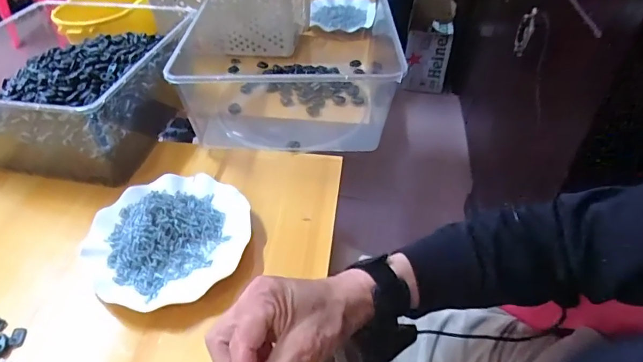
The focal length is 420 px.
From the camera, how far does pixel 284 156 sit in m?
0.612

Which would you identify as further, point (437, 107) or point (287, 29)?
point (437, 107)

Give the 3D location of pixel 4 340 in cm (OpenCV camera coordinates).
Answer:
(-31.1, 15.5, 40.3)

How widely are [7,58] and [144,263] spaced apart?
2.025 meters

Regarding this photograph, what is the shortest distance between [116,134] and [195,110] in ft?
0.463

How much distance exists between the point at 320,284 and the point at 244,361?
8.0cm

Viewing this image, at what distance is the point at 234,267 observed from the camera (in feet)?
1.480

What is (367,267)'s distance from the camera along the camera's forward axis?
0.379 metres

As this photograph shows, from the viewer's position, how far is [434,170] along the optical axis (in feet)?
5.140

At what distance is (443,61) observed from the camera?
1.605 m

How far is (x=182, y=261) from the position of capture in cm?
47.1

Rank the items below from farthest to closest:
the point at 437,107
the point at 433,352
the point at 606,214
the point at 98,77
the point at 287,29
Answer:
the point at 437,107 > the point at 287,29 > the point at 98,77 > the point at 433,352 > the point at 606,214

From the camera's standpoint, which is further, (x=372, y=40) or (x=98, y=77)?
(x=372, y=40)

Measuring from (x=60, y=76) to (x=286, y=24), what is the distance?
39.1 cm

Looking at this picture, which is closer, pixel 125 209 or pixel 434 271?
pixel 434 271

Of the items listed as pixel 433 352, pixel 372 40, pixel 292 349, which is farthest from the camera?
pixel 372 40

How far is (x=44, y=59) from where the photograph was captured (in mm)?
617

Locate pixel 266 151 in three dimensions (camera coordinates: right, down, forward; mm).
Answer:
(-81, -44, 609)

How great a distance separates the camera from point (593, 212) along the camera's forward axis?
15.57 inches

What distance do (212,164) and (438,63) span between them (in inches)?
49.08

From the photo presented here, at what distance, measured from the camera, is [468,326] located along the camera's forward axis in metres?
0.491

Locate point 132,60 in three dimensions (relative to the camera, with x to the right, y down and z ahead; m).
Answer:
(-0.278, -0.178, 0.592)

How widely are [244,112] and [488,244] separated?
42.6cm
